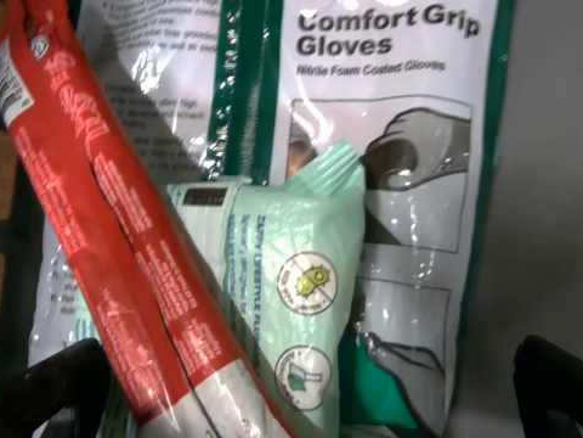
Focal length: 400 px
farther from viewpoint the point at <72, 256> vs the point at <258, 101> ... point at <258, 101>
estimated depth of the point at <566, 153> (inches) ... 4.1
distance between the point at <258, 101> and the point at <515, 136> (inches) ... 2.9
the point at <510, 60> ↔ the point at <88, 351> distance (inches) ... 5.1
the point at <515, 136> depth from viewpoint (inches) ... 4.2
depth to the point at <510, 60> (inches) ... 4.2
